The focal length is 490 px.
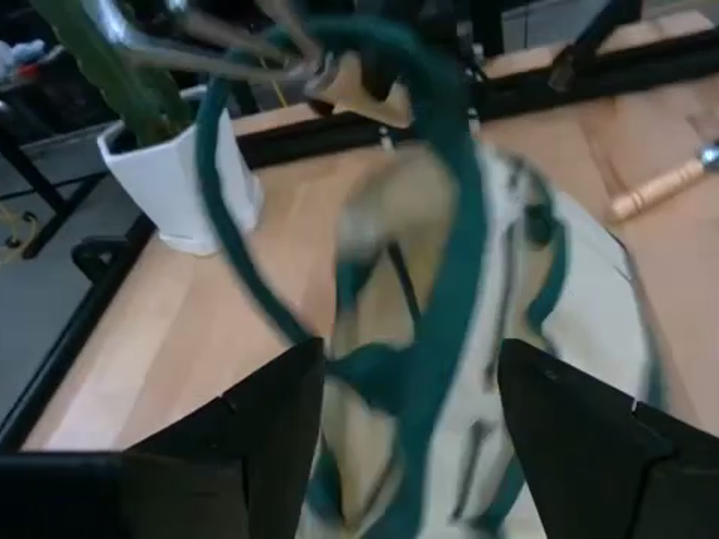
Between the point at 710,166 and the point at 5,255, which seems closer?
the point at 710,166

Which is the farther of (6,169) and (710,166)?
(6,169)

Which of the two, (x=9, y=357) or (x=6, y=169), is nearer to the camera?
(x=9, y=357)

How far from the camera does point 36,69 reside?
6.538 feet

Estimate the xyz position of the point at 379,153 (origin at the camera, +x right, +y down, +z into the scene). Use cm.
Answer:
(2.6, -14.7, 61.8)

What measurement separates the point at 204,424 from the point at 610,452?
0.181 ft

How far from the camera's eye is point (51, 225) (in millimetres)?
2860

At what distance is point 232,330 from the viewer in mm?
464

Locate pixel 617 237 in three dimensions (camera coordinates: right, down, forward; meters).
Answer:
(0.219, -0.027, 0.407)

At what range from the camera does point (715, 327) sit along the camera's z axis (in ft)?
1.074

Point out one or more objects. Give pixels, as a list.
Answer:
- bag [481, 301]

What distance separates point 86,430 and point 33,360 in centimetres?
196.4

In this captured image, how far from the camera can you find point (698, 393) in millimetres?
300

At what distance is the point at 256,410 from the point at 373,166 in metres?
0.550

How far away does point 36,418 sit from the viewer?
1.478ft

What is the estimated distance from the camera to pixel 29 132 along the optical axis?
150.18 inches

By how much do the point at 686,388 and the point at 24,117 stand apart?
460.9cm

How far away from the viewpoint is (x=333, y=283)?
468 mm
